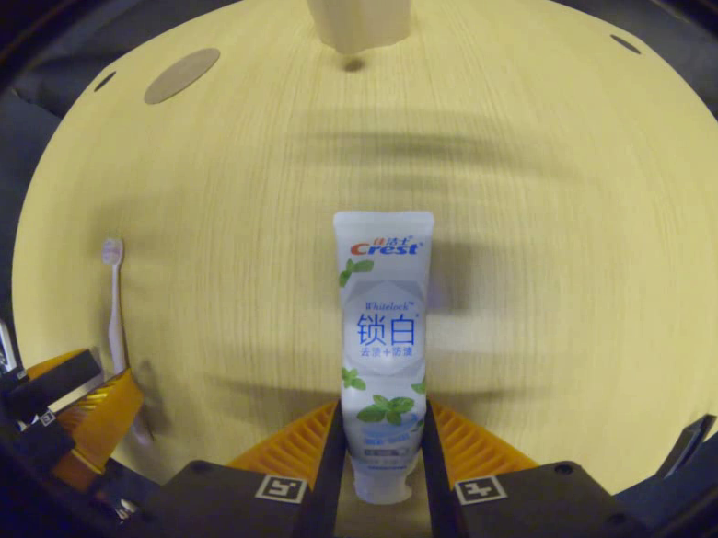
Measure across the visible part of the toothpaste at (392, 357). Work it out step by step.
Actual size ≈ 3.3 cm
Opposite edges: (341, 357), (425, 358)
Apparent size = √((425 - 341)² + (358 - 357)²) = 84 px
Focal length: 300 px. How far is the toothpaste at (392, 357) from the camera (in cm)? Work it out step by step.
Depth = focal length × actual size / apparent size = 300 × 3.3 / 84 = 11.8 cm
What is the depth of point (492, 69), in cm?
15.9
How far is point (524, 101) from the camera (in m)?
0.155
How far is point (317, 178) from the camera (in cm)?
15.3
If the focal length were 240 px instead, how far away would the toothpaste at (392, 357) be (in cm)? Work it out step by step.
Depth = focal length × actual size / apparent size = 240 × 3.3 / 84 = 9.4 cm
